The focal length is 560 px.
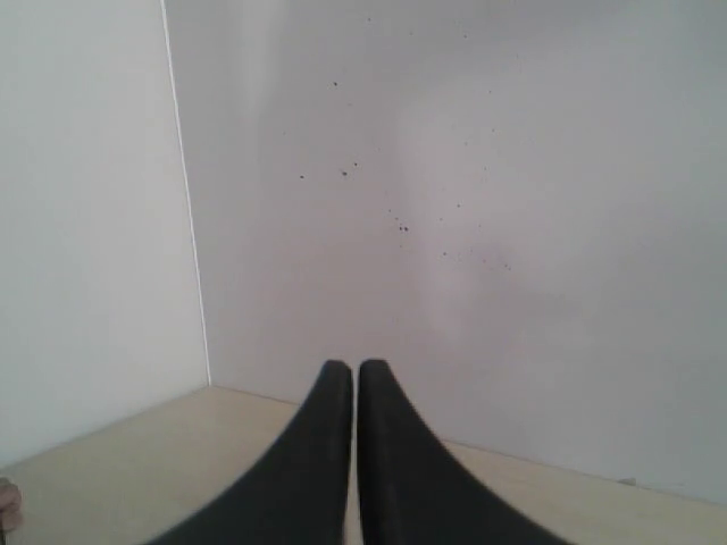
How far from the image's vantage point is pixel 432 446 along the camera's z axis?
83mm

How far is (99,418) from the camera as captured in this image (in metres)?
0.909

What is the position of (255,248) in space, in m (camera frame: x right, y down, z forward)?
(-0.178, -0.003, 0.933)

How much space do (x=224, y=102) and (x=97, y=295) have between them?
14.47 inches

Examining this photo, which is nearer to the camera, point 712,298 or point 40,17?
point 712,298

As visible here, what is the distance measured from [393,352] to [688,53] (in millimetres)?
504

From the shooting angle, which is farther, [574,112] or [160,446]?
[160,446]

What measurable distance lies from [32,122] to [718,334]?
2.921 ft

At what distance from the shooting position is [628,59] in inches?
22.78

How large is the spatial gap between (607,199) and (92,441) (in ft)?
2.692

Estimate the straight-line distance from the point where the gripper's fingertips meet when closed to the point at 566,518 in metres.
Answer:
0.580

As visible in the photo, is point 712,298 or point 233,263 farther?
point 233,263

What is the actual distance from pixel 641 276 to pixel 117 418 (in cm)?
81.5

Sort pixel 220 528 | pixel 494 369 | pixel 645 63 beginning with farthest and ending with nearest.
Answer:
pixel 494 369
pixel 645 63
pixel 220 528

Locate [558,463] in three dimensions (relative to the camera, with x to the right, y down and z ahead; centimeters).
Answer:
(24.0, 26.2, 69.2)

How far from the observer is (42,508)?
69.9 centimetres

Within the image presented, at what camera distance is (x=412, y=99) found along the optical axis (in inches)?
28.43

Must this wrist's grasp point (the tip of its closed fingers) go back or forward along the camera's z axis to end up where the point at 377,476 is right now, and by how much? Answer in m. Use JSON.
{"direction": "back", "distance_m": 0.045}

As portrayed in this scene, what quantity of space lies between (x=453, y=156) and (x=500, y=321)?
21.6cm

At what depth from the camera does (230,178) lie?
0.939m

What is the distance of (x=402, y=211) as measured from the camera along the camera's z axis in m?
0.758

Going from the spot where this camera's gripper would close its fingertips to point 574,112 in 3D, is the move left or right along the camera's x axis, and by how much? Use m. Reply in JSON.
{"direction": "right", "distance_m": 0.232}

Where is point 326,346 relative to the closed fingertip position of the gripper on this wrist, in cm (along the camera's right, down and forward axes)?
(-5.5, 12.1, 76.0)

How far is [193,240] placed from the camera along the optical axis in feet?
3.352

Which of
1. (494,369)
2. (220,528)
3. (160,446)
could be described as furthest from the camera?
(160,446)

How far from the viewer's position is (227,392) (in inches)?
41.23

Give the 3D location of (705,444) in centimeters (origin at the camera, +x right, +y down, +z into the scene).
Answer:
(36.2, 20.5, 59.5)
